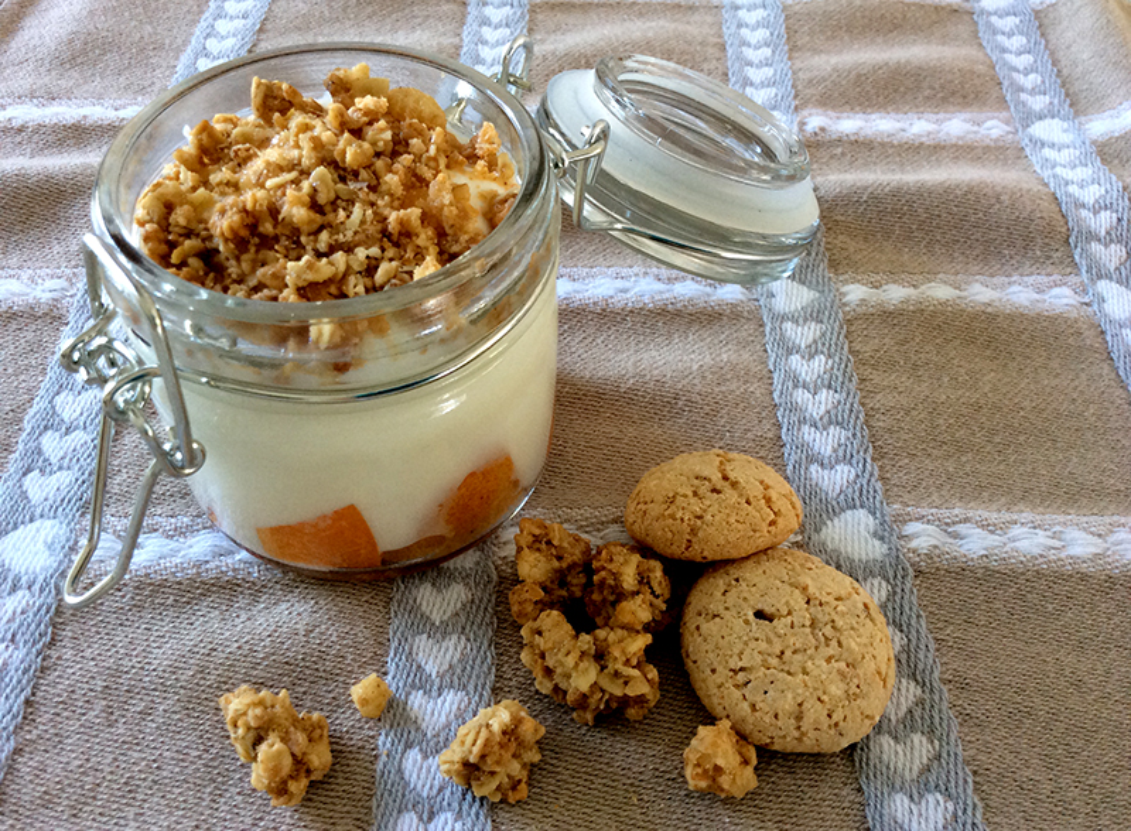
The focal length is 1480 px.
The distance separating the metal wire clasp @ (125, 409) and the layered dessert @ (330, 246) is roughly 46mm.
The range from the camera to the metal wire clasp @ (125, 409) is 261mm.
Seen from the camera, the round cracked cookie @ (789, 650) lies at a depth of 277mm.
